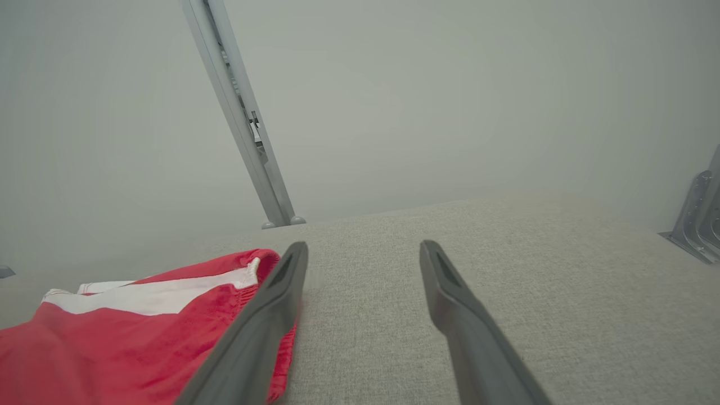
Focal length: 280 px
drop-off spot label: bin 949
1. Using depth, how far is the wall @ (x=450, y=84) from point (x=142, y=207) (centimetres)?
approximately 80 cm
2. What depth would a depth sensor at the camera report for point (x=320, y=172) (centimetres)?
approximately 65 cm
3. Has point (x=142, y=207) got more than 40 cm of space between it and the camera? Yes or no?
yes
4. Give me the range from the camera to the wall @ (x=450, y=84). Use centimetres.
approximately 54 cm
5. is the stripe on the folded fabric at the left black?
no, it's white.
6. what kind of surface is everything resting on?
it's a greyish, fabric-like textured surface.
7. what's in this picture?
a red cloth with a white stripe lies on a grey textured surface in front of a plain pale wall with a metal post, with two gripper fingers in the foreground.
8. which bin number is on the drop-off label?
bin 949
